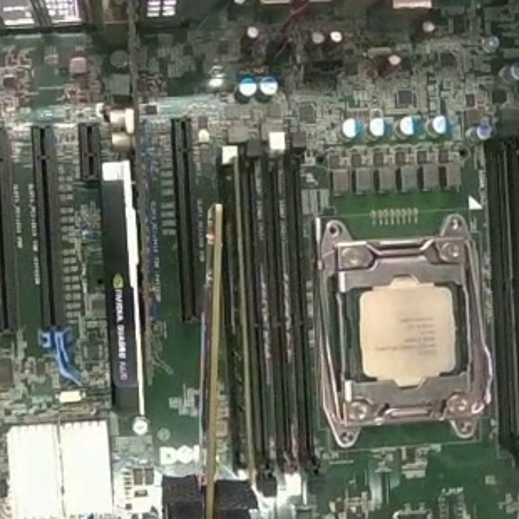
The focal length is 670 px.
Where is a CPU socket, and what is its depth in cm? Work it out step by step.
Location: (409, 335)
Endpoints: (396, 240), (408, 420)
Size in pixels = √((408 - 396)² + (420 - 240)²) = 180 px
Physical size ≈ 8.2 cm
Depth = focal length × physical size / size in pixels = 670 × 8.2 / 180 = 30.5 cm
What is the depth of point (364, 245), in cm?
29.8
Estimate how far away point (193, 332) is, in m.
0.300
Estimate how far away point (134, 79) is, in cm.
22.5
